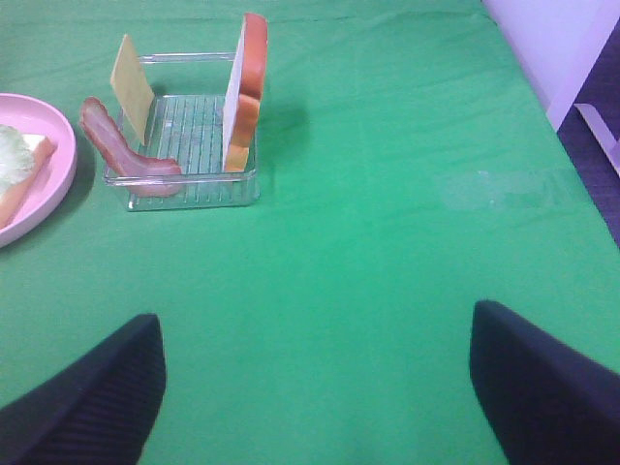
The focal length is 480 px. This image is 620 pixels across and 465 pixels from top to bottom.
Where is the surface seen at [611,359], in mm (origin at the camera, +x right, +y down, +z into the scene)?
(229, 110, 372)

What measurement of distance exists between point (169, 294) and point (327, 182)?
7.27 inches

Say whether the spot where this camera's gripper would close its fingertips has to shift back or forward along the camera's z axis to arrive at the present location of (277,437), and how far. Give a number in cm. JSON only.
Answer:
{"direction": "forward", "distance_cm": 21.1}

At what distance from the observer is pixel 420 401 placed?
34.8cm

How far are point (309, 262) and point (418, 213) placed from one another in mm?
117

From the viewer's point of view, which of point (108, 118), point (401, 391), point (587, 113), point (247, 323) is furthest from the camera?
point (587, 113)

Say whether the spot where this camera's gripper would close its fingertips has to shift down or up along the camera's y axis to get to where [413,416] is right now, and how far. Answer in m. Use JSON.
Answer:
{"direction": "down", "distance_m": 0.109}

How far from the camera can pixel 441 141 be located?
522 mm

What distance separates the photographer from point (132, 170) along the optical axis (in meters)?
0.43

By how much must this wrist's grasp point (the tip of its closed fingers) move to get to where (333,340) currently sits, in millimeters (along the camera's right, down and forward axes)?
(18, 66, 255)

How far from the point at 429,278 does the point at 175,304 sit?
0.695 feet

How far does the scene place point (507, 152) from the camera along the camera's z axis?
51.3cm

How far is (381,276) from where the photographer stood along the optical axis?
413 mm

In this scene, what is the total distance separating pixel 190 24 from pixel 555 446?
2.210ft

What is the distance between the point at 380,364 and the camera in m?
0.36

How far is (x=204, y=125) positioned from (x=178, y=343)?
0.25 m

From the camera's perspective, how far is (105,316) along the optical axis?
0.38 metres

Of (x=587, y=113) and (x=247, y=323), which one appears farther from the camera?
(x=587, y=113)

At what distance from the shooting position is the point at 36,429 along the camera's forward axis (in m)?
0.07

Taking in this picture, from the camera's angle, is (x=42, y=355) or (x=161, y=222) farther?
(x=161, y=222)

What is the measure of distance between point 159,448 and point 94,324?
0.11 metres

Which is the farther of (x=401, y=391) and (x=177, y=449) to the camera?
(x=401, y=391)

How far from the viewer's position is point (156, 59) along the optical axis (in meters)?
0.53

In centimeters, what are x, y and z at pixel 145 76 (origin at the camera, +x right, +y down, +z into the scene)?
(-19.5, -16.6, 58.0)

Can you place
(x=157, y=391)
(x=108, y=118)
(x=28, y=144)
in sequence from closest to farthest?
(x=157, y=391) < (x=108, y=118) < (x=28, y=144)

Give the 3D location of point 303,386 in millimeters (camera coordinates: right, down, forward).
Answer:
(-4, 124, 353)

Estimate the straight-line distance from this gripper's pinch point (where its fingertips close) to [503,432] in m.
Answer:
0.05
